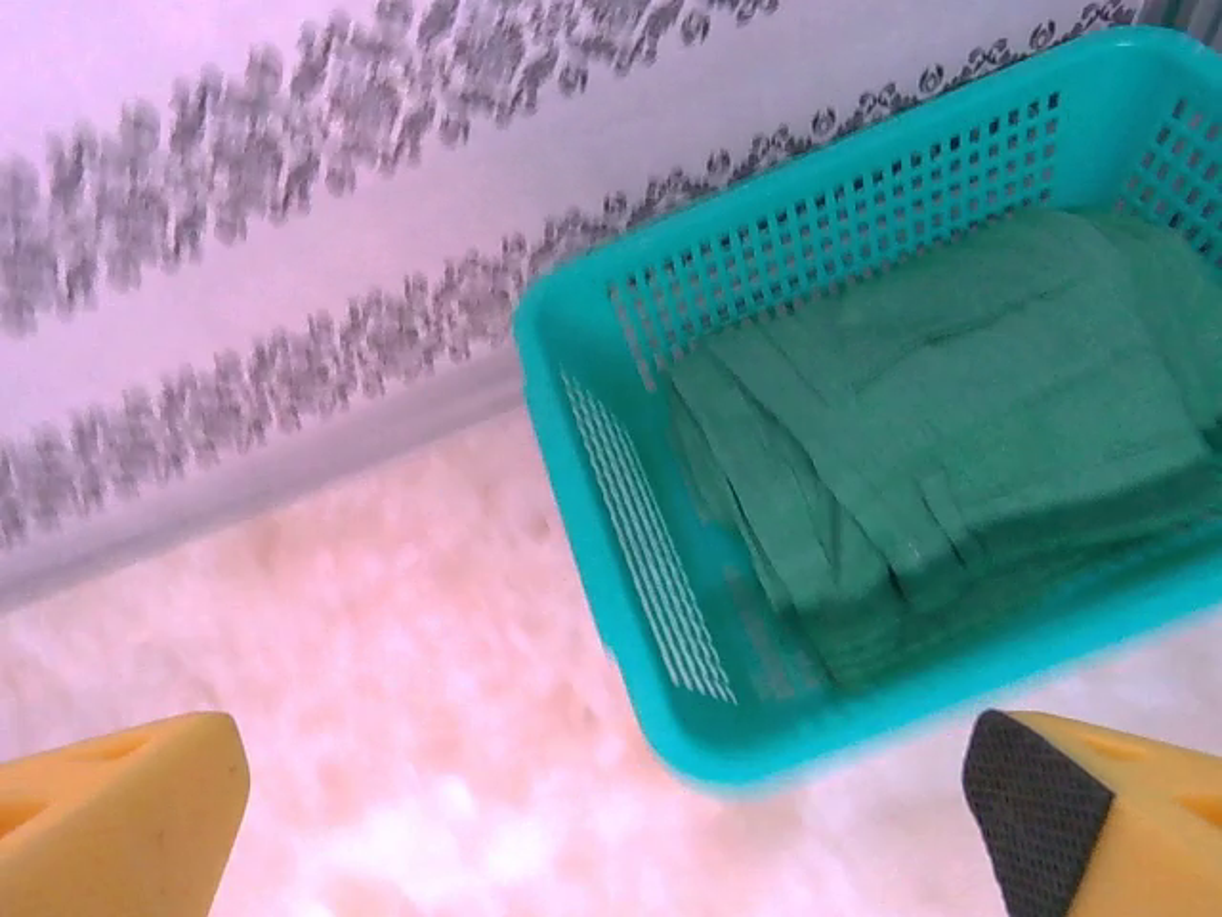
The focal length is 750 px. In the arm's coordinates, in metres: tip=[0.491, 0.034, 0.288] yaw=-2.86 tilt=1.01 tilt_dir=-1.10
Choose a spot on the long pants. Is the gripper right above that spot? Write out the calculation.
Long pants: pixel (955, 423)
Spot straight below the gripper: (800, 861)
Error right in the picture ≈ 0.093 m
Error up in the picture ≈ 0.163 m
Picture right, in the arm's axes = (cos(yaw), sin(yaw)) = (cos(-2.86), sin(-2.86)) = (-0.961, -0.278)
Picture up, in the arm's axes = (-sin(yaw), cos(yaw)) = (0.278, -0.961)
Move = error right × picture right + error up × picture up = 0.093 × (-0.961, -0.278) + 0.163 × (0.278, -0.961) = (-0.044, -0.182) m
Goal = tip + move = (0.491, 0.034) + (-0.044, -0.182) = (0.447, -0.148) m
Length of the move = √((-0.044)² + (-0.182)²) = 0.187 m
Lined up (within 0.02 m)? 0.187 ≥ 0.02, so no
